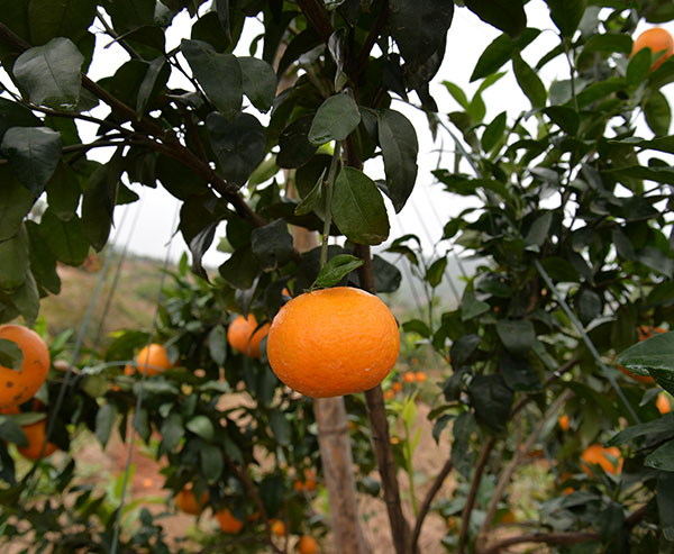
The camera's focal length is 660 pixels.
Which one is less deep in the scene, the green leaf at (398, 155) or the brown branch at (518, 460)? Answer: the green leaf
Looking at this photo, would you say the point at (131, 69) is nearer to the camera than the ripe orange fruit at (333, 342)? Yes or no? Answer: no
I need to know if the point at (462, 251) is closer than 40 centimetres to the camera. Yes or no? Answer: no
i need the depth for the fruit stem
(Unit: centimetres) Answer: about 36.1 centimetres
Tell me: the point at (644, 239) or the point at (229, 151), which is nearer the camera? Answer: the point at (229, 151)
Give the 3D distance separating the fruit stem at (329, 203) and the brown branch at (518, 460). (Unit: centimetres) Answer: about 69.3 centimetres
Measure how far the point at (131, 69) and the green leaf at (398, 155) are from each other. (Unit: centimetres) Answer: about 18.3 centimetres
